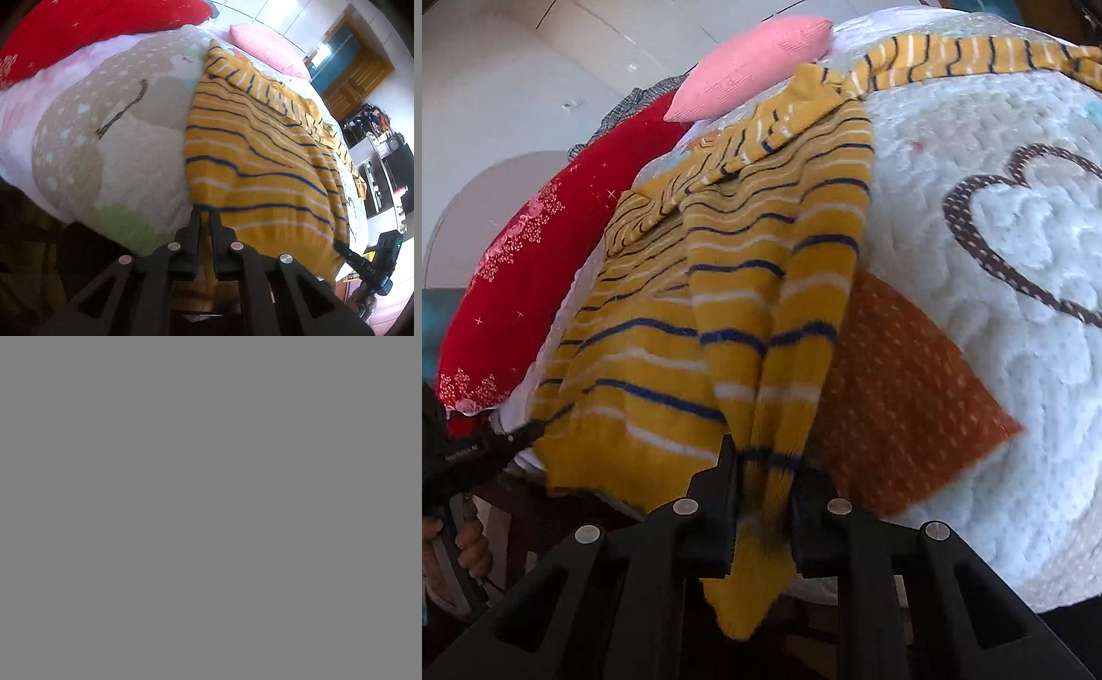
Find the depth of the quilted bed cover at (124, 161). (Unit: m) No need to be exact.
0.14
Guess how far the pink pillow at (269, 48) is from the lens. (Unit: m) No need to be exact.
0.47
Identify whichever of the surface at (301, 64) and the yellow sweater at (258, 161) lies farther from the camera.
surface at (301, 64)
Which is closest to the camera between the surface at (187, 248) and the surface at (258, 96)?
surface at (187, 248)
As seen in the photo, which lies farther from the camera: the surface at (298, 198) or the surface at (281, 77)?
surface at (281, 77)
Does the surface at (229, 121) sit beyond the 0.13 metres mark from the camera? (yes/no)
yes
